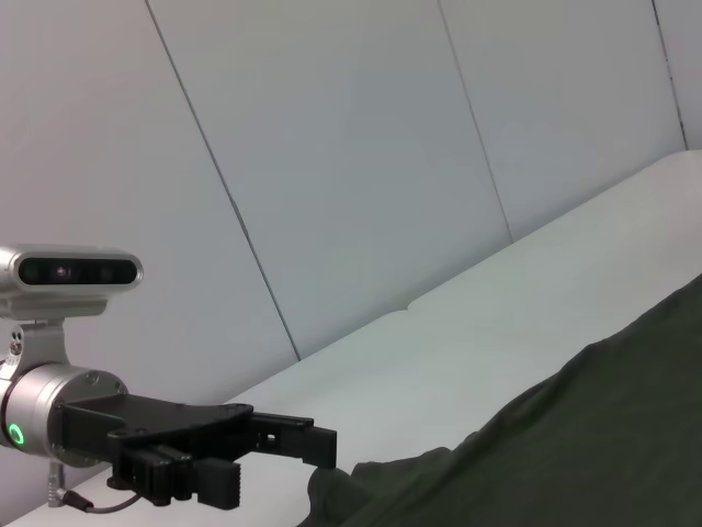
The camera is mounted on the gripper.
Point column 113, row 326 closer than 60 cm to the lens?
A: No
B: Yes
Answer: A
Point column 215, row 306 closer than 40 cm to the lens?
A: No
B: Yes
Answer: A
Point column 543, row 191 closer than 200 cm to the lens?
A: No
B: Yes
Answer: B
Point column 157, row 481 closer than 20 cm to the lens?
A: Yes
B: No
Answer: B
